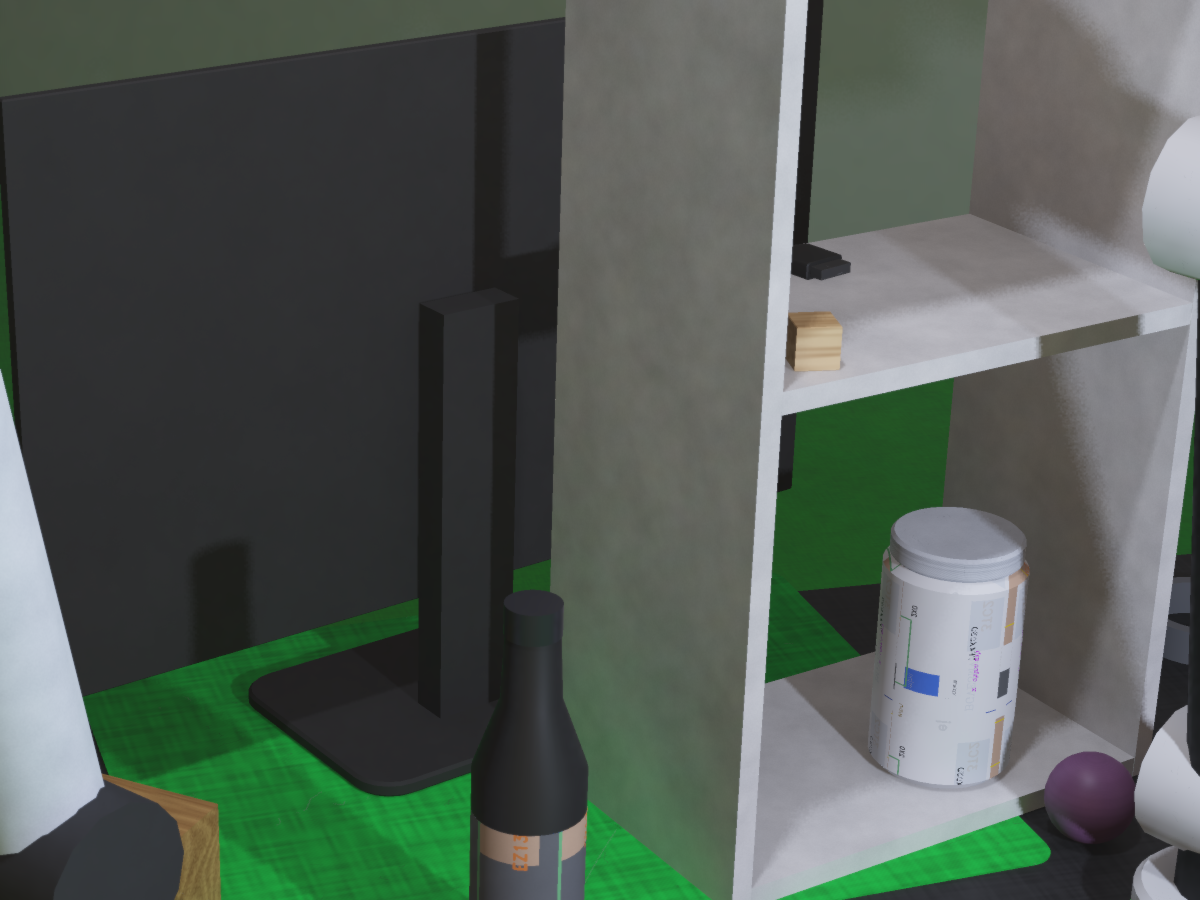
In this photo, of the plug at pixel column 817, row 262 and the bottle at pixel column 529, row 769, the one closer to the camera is the bottle.
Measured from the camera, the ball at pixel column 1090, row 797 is 1.48 meters away.
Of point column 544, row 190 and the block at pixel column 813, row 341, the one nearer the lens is the block at pixel column 813, row 341.
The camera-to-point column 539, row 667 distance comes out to 1.26 meters.
